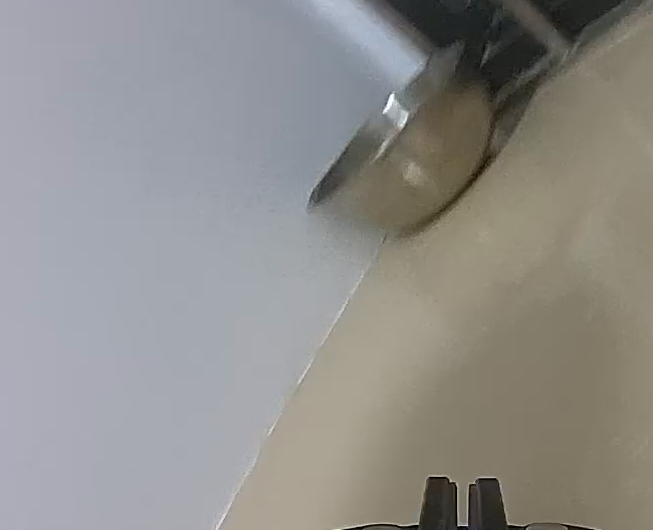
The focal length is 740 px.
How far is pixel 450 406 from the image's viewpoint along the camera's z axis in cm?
43.1

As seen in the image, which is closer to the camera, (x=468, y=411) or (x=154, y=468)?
(x=468, y=411)

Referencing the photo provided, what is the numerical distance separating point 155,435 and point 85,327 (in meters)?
0.11

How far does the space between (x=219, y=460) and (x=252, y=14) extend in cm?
54.6

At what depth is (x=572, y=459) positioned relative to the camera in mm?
301

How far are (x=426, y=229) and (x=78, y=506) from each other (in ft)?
1.42

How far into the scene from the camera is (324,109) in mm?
910

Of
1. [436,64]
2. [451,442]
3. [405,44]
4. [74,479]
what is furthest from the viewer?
[405,44]

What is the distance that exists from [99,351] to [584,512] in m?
0.49

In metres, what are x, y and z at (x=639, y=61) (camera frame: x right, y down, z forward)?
(0.275, -0.188, 0.619)

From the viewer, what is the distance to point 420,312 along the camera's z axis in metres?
0.59

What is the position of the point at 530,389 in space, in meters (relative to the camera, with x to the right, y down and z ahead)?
(0.104, 0.064, 0.372)

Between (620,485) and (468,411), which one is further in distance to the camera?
(468,411)

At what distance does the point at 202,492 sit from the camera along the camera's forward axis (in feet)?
2.13

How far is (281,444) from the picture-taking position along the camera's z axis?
63.8 centimetres

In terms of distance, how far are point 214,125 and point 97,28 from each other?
17.7 cm

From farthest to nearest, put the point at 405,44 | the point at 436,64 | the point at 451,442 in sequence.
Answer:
the point at 405,44, the point at 436,64, the point at 451,442

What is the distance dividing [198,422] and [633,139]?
1.462 feet

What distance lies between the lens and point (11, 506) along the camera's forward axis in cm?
55.7

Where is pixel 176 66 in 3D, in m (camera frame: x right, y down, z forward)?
(-0.174, -0.223, 0.821)

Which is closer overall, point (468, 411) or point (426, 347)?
point (468, 411)

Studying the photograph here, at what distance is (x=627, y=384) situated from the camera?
12.13 inches

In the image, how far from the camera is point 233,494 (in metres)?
0.66
